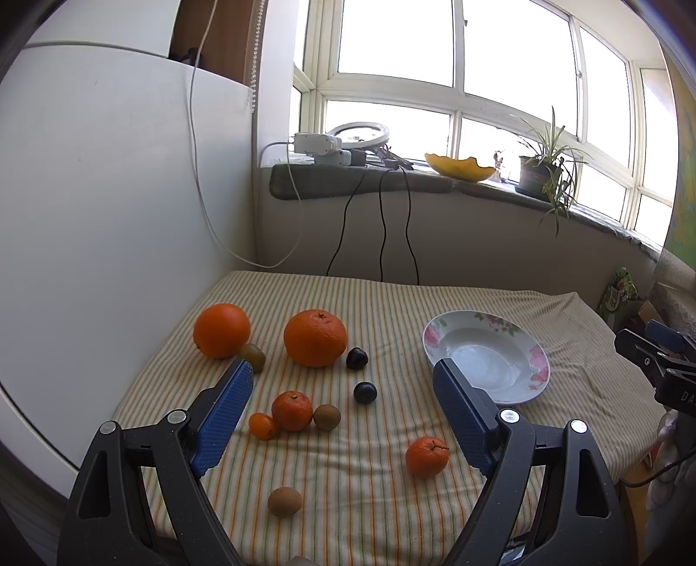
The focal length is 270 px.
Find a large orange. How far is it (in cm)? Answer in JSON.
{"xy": [315, 337], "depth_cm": 28.8}
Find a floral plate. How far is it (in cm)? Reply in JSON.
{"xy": [501, 360], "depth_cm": 31.0}
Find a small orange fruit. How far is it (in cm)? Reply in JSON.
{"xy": [429, 453], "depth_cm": 17.9}
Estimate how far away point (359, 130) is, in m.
0.949
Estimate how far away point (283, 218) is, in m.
0.607
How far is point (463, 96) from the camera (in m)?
0.990
